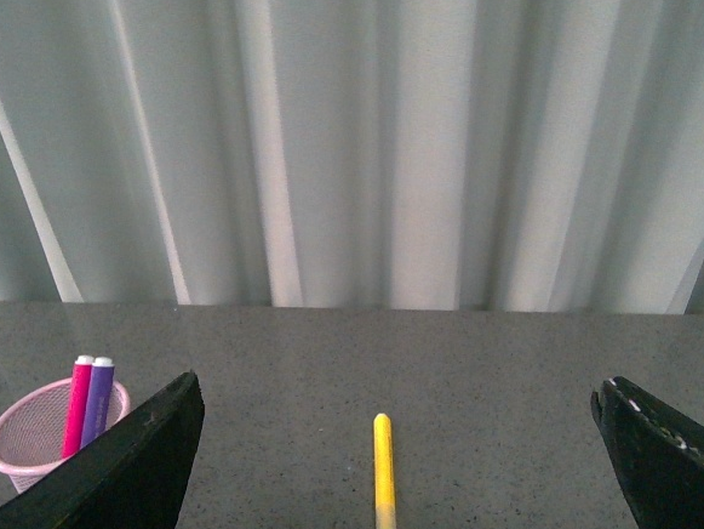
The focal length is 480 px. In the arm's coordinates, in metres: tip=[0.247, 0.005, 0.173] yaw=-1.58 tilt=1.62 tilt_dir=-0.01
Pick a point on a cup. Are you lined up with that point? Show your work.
Cup: pixel (45, 439)
Going straight down, the gripper lands: below the image
Gap right in the image ~ -0.251 m
Gap up in the image ~ 0.191 m
Image right, in the arm's axes = (cos(yaw), sin(yaw)) = (cos(-1.58), sin(-1.58)) = (-0.009, -1.000)
Image up, in the arm's axes = (-sin(yaw), cos(yaw)) = (1.000, -0.009)
Move = gap right * image right + gap up * image up = -0.251 * (-0.009, -1.000) + 0.191 * (1.000, -0.009) = (0.193, 0.249) m
Target = tip + move = (0.247, 0.005) + (0.193, 0.249) = (0.440, 0.254) m
Length of the move = sqrt(0.193**2 + 0.249**2) = 0.315 m
Lined up (within 0.02 m)? 0.315 >= 0.02, so no
